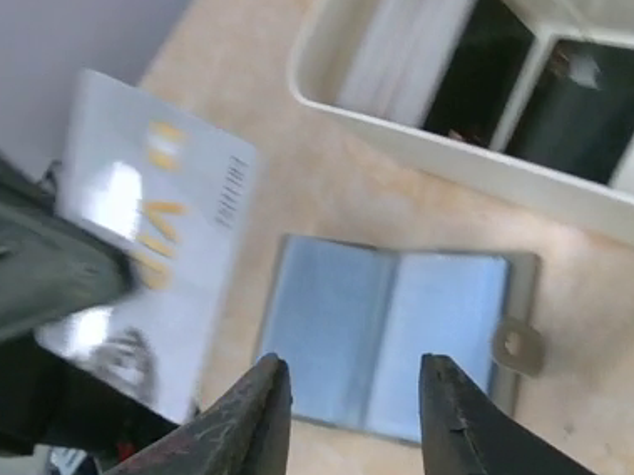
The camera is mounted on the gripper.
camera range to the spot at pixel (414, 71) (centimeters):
36.5
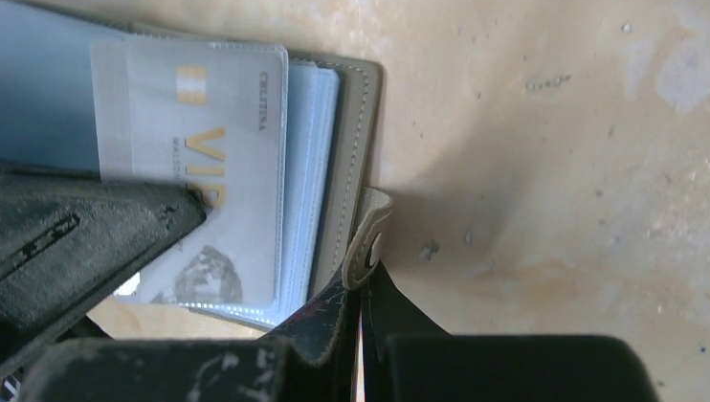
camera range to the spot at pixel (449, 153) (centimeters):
13.0
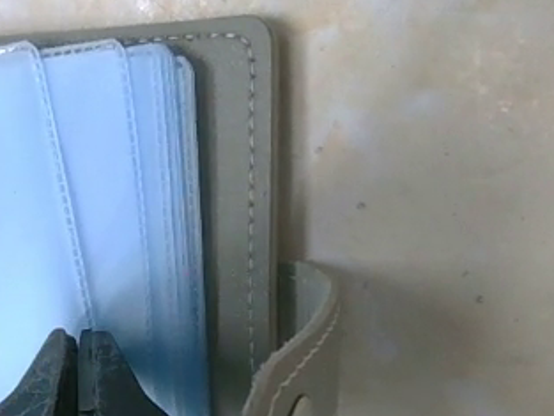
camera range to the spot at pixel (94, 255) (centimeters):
13.9
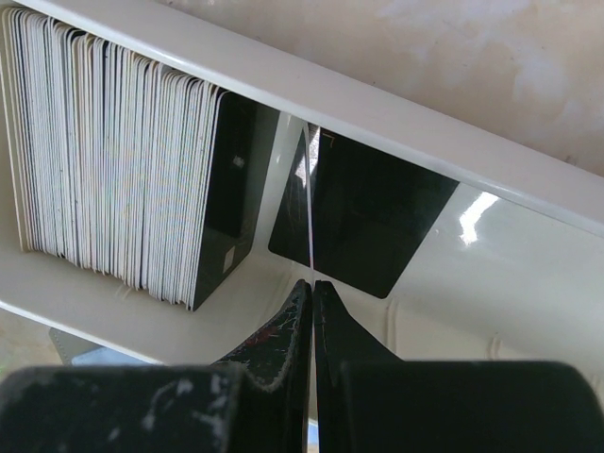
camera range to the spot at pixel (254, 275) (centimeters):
18.8
